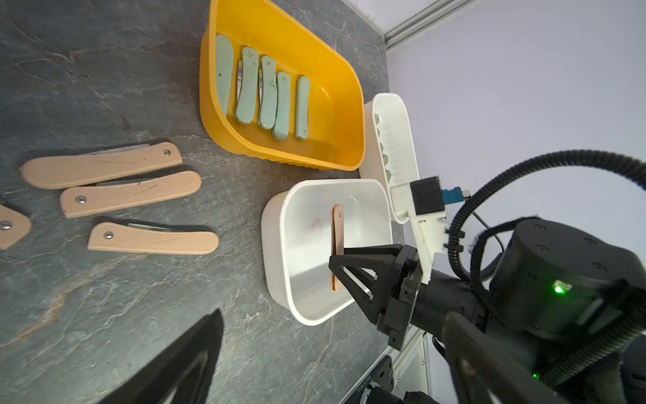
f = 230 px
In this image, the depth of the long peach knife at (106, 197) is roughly 18.8 cm.
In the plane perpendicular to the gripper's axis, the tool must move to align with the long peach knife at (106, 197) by 18.2 cm left and 0.5 cm up.
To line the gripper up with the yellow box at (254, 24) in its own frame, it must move 14.0 cm up.
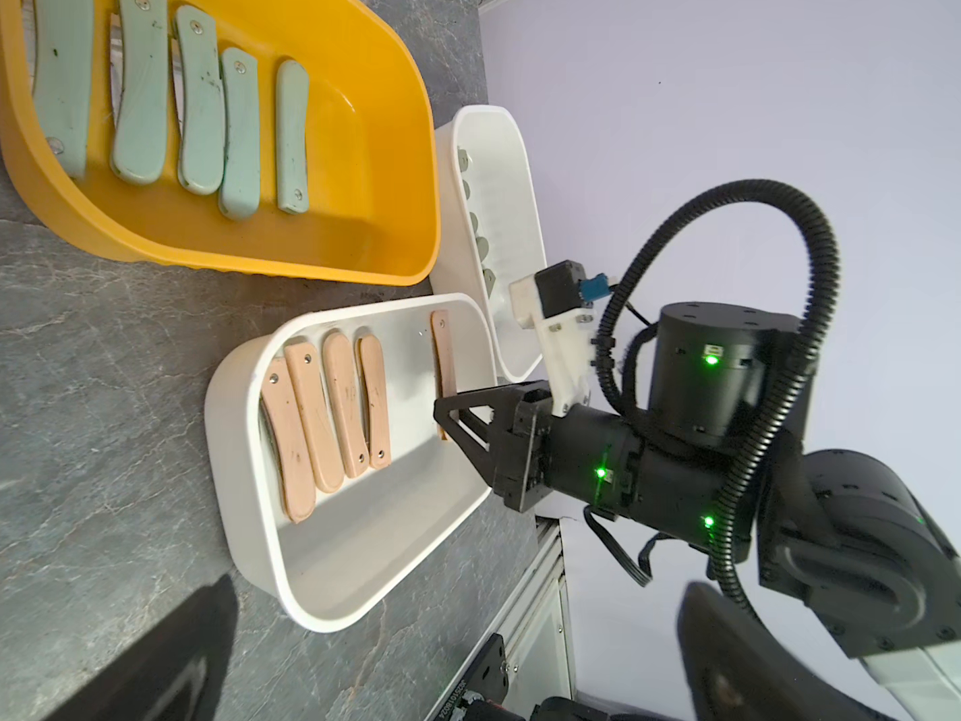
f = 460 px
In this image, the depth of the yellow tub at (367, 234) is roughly 36.1 cm.
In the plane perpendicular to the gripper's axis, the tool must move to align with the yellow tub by 5.9 cm left and 0.4 cm up.
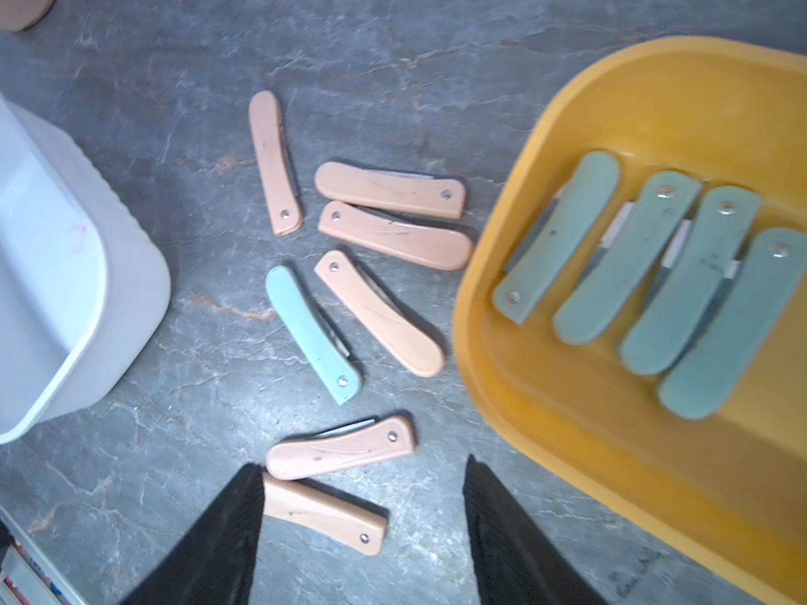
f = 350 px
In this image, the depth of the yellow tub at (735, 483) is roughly 16.6 cm.
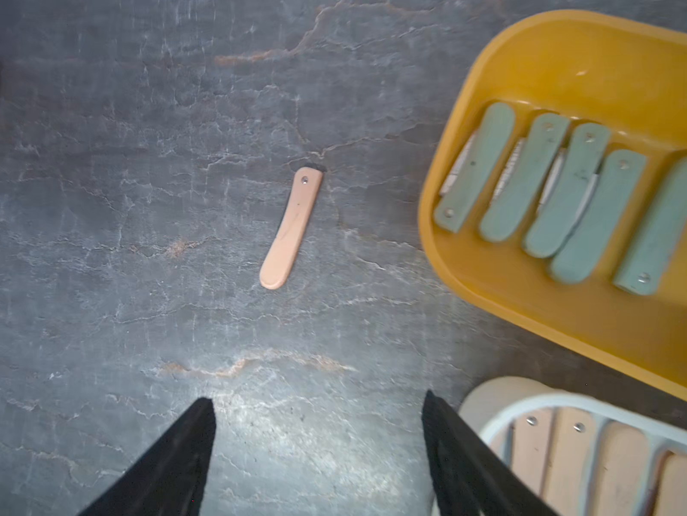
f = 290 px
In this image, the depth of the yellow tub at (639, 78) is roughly 17.3 cm.
